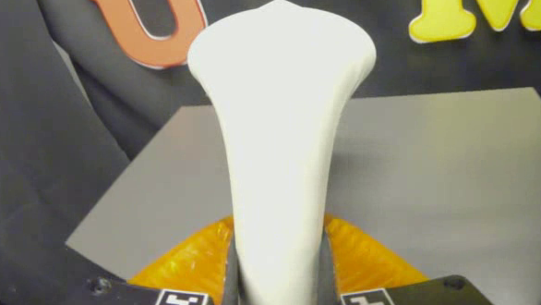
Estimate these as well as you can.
Depth-wise, pixel [155, 212] or pixel [82, 99]: which comes first?
=> Pixel [155, 212].
Looking at this photo, would you say pixel [386, 55] is nearer to the camera than pixel [178, 189]?
=> No.
which one is more distant pixel [290, 284] or pixel [495, 73]
=> Pixel [495, 73].
Please report the distance between the lens and pixel [130, 239]. Report lengths in centimeters.
=> 24.6 cm.
How far off is pixel [155, 212] from pixel [82, 99]? Report lengths in centimeters.
=> 60.4 cm.
Give the 3D distance separating pixel [495, 73] and pixel [178, 189]. Report lengths in centimeters.
=> 56.3 cm.
How far is it from pixel [130, 239] over to pixel [290, 284]? Report lengths in centimeters.
=> 19.5 cm.
